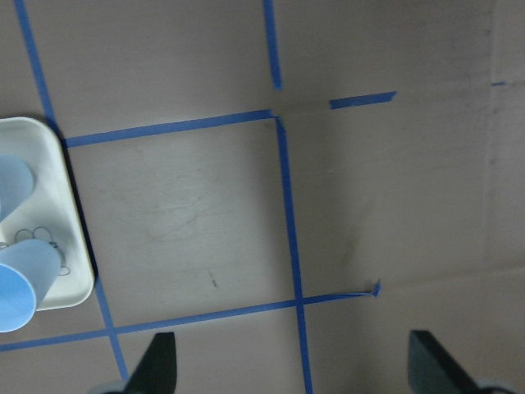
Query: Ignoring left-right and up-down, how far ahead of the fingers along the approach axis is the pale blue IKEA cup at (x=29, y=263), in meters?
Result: 0.220 m
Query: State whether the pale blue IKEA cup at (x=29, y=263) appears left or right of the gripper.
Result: left
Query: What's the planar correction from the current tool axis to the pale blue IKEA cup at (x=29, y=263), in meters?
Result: left: 0.250 m, then down: 0.031 m
